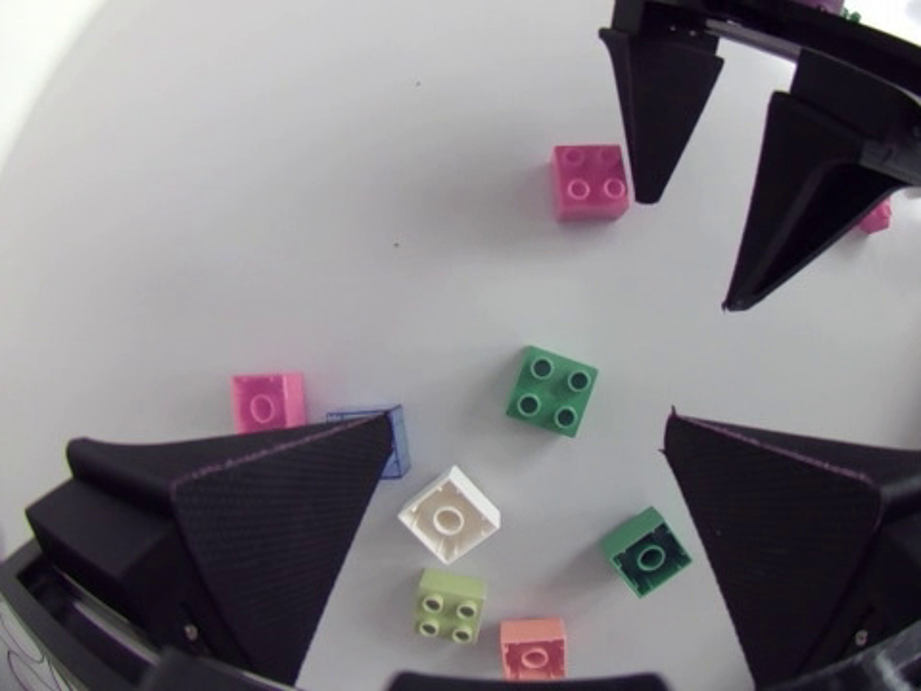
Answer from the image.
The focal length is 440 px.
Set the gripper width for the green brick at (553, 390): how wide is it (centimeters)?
3.2 cm.
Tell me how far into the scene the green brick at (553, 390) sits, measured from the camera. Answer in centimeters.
17.7 cm.
